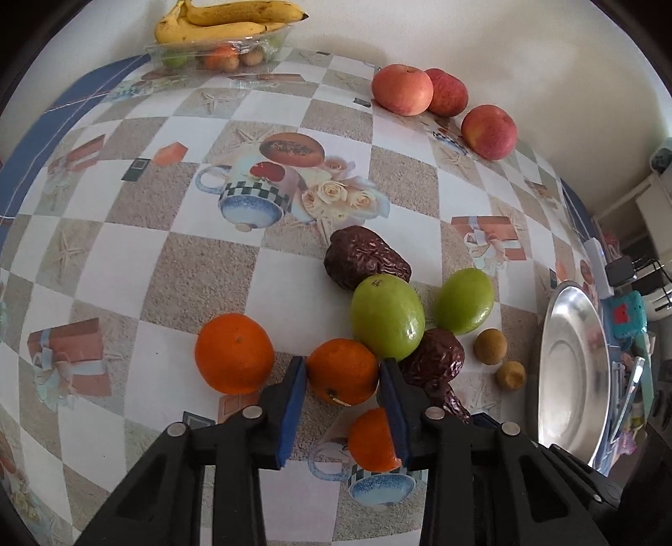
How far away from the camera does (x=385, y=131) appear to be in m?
0.214

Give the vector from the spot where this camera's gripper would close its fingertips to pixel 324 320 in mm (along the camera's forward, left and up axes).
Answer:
(19, 9, 20)

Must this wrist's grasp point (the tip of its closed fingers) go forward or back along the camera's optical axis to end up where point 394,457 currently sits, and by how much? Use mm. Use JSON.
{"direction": "back", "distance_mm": 24}

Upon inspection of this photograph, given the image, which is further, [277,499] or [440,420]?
[277,499]

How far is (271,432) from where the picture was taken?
7.1 cm

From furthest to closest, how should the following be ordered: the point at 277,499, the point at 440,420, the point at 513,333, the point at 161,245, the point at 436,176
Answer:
the point at 436,176
the point at 513,333
the point at 161,245
the point at 277,499
the point at 440,420

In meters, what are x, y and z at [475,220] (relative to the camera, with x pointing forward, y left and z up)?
(0.209, -0.126, 0.069)

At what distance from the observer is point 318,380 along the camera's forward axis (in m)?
0.117

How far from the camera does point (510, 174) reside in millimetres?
277

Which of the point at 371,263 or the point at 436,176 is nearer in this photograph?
the point at 371,263

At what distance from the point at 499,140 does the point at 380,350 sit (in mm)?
294

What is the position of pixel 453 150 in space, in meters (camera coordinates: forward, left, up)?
(0.241, -0.130, 0.166)

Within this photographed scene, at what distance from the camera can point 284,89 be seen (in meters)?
0.208

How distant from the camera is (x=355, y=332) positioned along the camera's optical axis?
12.9 centimetres

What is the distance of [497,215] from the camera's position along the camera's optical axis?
22.1 cm

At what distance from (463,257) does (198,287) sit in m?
0.196

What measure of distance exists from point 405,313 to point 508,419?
15.0cm

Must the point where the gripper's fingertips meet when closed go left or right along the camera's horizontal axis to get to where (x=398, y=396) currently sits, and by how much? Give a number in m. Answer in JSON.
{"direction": "right", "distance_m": 0.021}

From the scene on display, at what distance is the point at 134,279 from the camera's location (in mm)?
123

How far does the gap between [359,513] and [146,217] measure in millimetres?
238

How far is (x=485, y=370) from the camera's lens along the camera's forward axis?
170 mm

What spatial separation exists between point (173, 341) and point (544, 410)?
314 millimetres

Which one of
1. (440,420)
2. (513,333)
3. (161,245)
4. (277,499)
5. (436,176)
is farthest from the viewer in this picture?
(436,176)

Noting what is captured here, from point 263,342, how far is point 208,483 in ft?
0.313

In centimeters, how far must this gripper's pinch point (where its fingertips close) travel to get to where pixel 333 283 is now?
5.0

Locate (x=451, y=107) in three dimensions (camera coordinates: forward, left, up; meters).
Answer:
(0.252, -0.148, 0.249)
